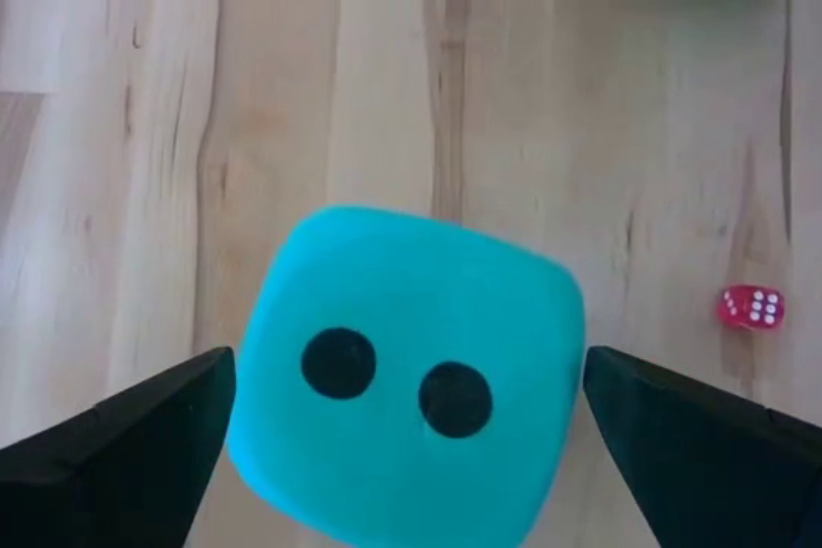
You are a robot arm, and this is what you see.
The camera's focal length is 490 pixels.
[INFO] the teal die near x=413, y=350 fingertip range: 0.2 in
